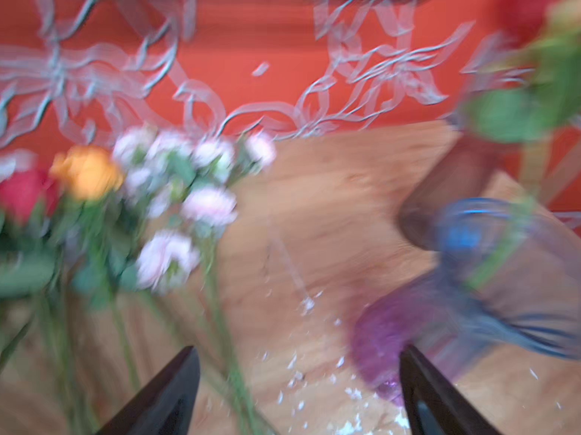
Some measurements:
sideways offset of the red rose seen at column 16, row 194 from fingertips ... left by 292 millimetres
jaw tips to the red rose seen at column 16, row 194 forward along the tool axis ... 181 millimetres
